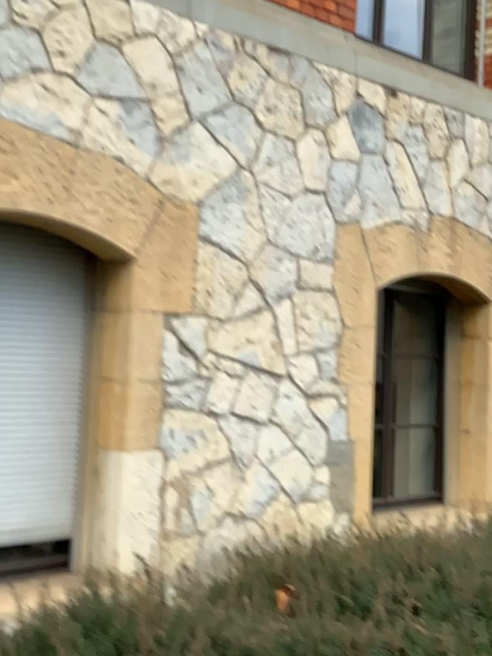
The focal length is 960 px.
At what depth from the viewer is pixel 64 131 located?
4.47m

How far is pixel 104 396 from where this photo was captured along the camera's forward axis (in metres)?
4.89

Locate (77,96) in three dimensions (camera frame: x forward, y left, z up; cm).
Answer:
(452, 80, 111)

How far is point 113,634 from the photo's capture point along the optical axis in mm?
3144

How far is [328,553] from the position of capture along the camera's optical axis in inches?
164

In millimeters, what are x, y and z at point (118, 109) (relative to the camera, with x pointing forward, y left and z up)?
(4695, 634, 1082)

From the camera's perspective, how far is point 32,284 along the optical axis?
4.81 meters

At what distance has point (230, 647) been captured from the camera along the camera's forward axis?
3046mm

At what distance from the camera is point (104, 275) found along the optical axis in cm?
492

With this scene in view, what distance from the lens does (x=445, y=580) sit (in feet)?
12.1

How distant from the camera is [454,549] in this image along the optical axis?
4143 mm

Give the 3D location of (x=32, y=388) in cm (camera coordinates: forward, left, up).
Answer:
(483, 107, -30)
